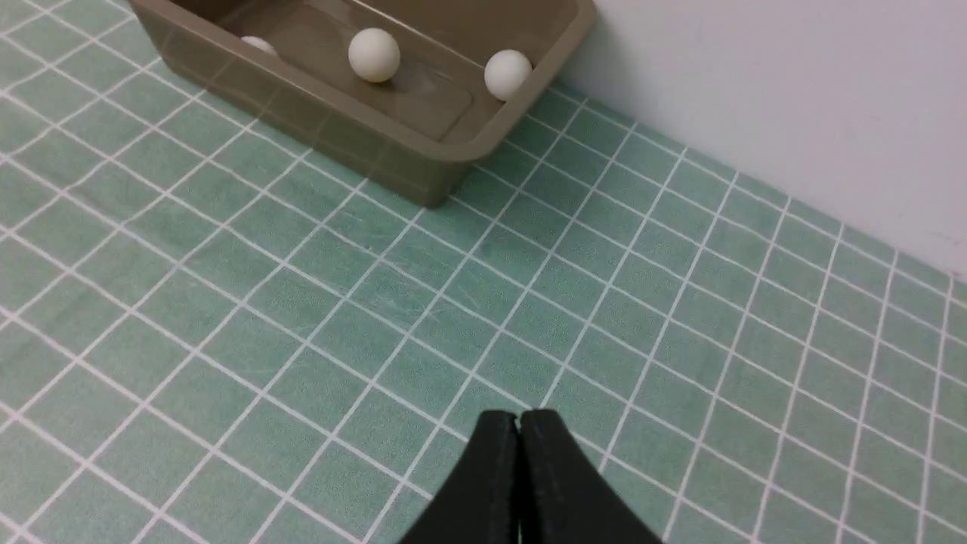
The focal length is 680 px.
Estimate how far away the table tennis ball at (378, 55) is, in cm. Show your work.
Physical span ≈ 4.0 cm
Edge pixels: (348, 55), (400, 55)
Apparent span = 400 − 348 = 52 px
Depth = focal length × physical span ÷ apparent span = 680 × 4.0 ÷ 52 = 52.3 cm
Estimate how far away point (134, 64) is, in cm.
53.6
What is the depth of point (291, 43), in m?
0.579
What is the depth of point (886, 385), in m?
0.497
